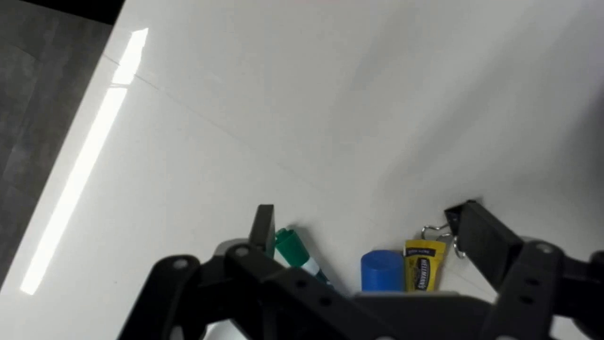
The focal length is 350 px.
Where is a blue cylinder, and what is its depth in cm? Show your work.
Pixel: (383, 271)
Opposite edges: (361, 271), (403, 270)
Size in pixels = √((403 − 361)² + (271 − 270)²) = 42 px
Real size ≈ 2.8 cm
Depth = focal length × real size ÷ size in pixels = 350 × 2.8 ÷ 42 = 23.3 cm
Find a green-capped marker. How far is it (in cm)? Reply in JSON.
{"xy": [292, 247], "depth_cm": 24.1}
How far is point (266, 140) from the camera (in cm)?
23.7
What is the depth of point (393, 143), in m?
0.230
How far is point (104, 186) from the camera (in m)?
0.258
